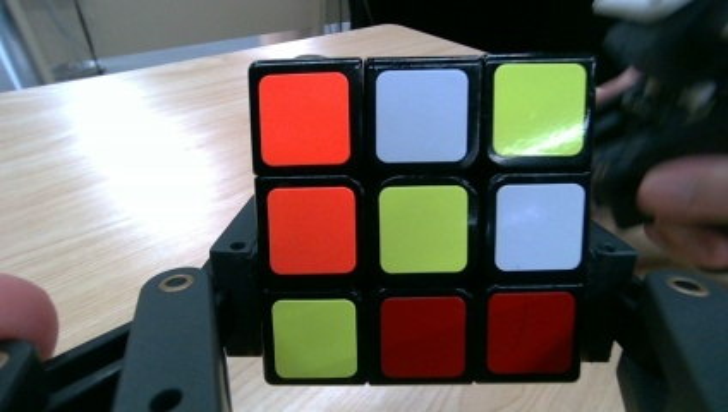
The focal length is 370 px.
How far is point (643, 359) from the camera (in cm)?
6.6
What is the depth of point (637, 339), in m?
0.07
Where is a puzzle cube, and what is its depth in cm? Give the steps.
Pixel: (421, 220)
Opposite edges: (258, 222), (587, 217)
Apparent span = sqrt((587 - 258)**2 + (222 - 217)**2) = 329 px
Physical span ~ 6.1 cm
Distance from the camera = focal length * physical span / apparent span = 370 * 6.1 / 329 = 6.9 cm
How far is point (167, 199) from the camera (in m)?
0.25
